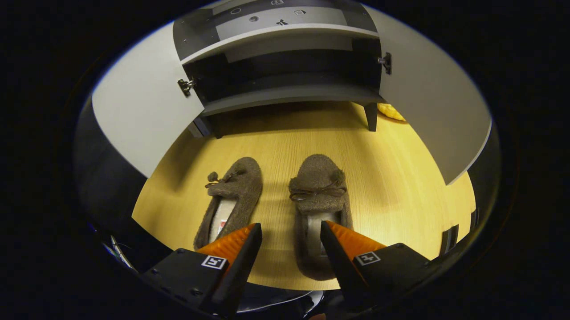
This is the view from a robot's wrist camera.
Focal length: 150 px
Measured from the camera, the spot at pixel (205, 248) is 3.3 inches away.
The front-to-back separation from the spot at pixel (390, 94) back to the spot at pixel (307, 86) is 4.7 inches.
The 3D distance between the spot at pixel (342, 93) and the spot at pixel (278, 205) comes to 12.2 inches.
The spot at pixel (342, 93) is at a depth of 10.7 inches.
